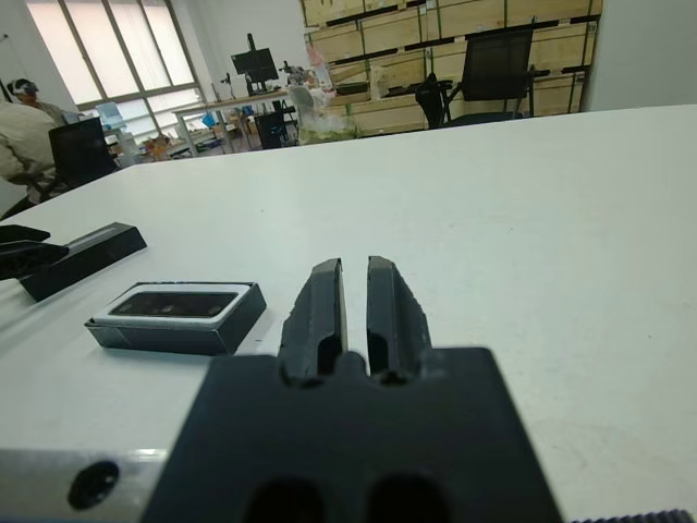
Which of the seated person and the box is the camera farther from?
the seated person
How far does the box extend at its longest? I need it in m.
0.112 m
